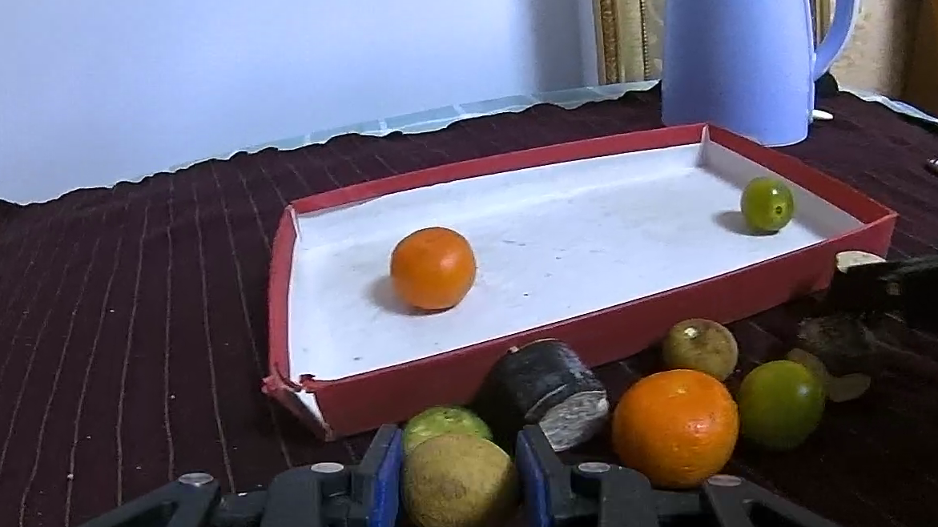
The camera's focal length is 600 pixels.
Q: Does the orange at (432, 270) miss out on being the less distant of it and the yellow-brown fruit at (460, 484) from the lens?
A: yes
Q: Tearing strips off a print of this image starting at its bottom, which of the dark stub at (550, 392) or the green fruit at (766, 206) is torn away first?
A: the dark stub
Q: If the picture were gradually cropped from its left side, which of the green fruit at (766, 206) or the dark stub at (550, 392) would survive longer?
A: the green fruit
Q: Mirror this picture across its horizontal midline: is the green fruit at (766, 206) now left or right of centre?
A: right
